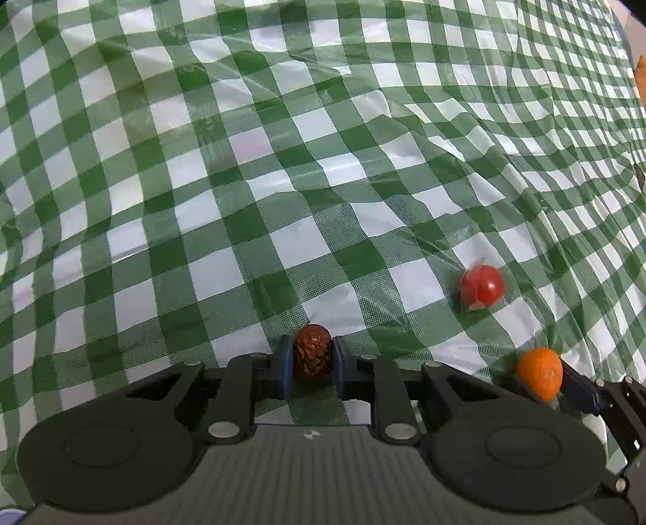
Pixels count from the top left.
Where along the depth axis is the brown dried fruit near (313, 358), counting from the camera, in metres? ~0.134 metres
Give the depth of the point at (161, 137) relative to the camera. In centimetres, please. ~22.9 centimetres
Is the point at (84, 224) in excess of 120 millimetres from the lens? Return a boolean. true
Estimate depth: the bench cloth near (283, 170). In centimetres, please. ~23.7 centimetres
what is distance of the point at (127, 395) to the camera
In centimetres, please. ~6.7 centimetres
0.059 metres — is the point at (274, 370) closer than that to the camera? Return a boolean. false
